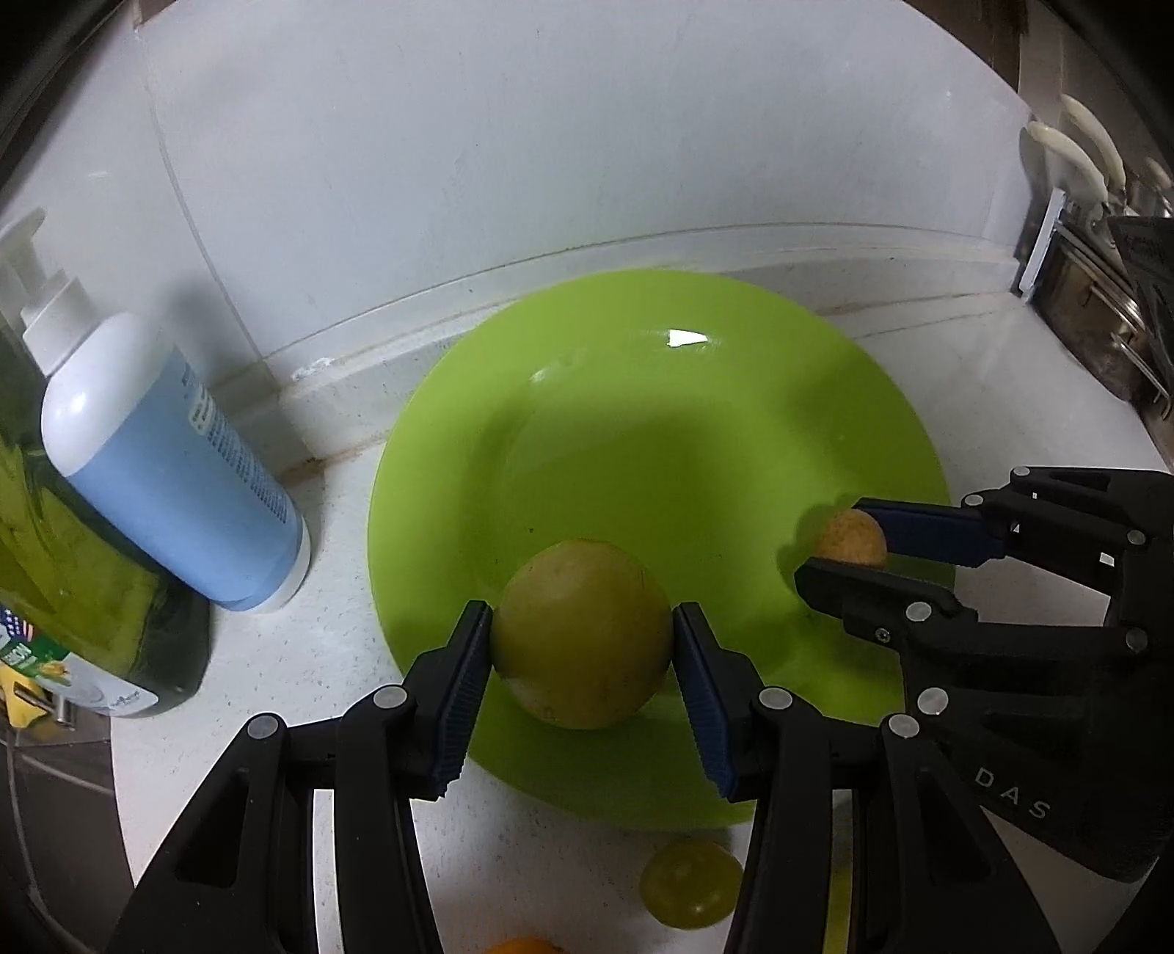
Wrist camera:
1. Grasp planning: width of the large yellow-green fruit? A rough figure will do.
about 4 cm
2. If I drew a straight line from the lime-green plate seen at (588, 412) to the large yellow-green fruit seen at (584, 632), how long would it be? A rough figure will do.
about 11 cm
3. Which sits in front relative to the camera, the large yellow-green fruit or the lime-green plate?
the large yellow-green fruit
